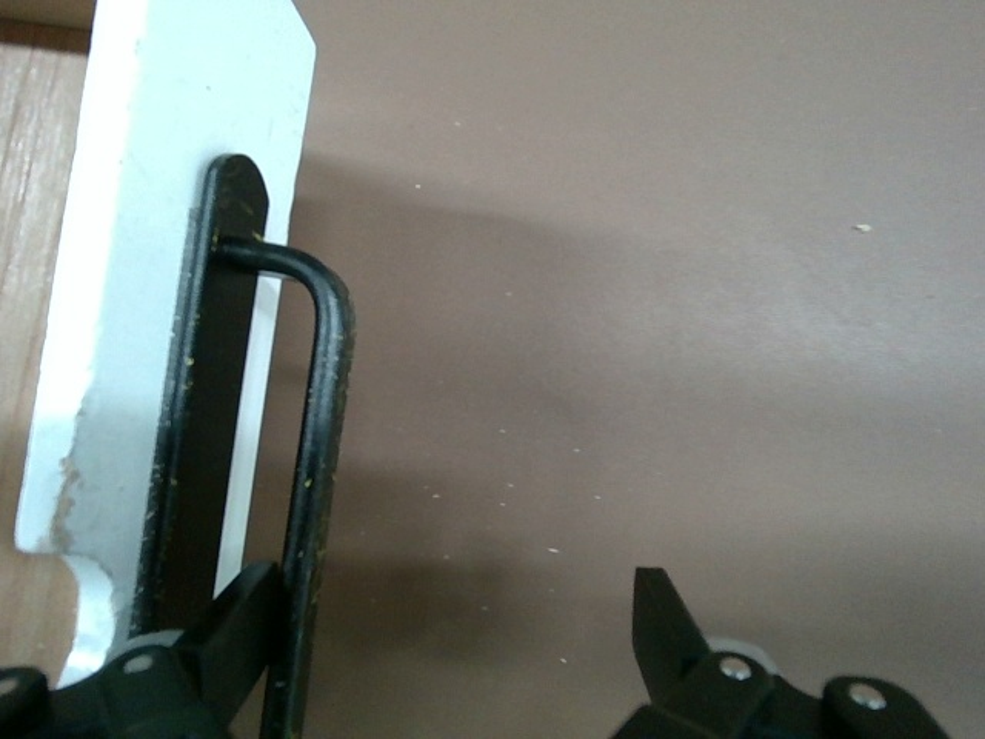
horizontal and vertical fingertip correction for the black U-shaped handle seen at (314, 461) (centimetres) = 3.2 left, then 4.5 up
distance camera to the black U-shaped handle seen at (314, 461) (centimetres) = 13.7
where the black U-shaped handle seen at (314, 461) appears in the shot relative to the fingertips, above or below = above
